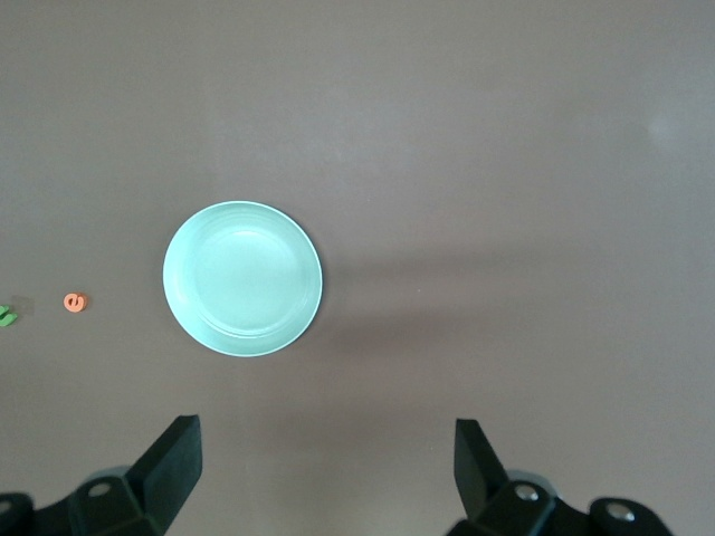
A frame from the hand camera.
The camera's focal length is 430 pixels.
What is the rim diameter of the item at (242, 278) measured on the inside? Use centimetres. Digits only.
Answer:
18.6
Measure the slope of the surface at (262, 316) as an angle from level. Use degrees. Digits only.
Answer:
2
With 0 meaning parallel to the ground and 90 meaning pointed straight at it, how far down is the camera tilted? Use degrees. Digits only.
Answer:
81
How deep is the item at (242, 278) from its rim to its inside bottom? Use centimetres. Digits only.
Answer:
2.2
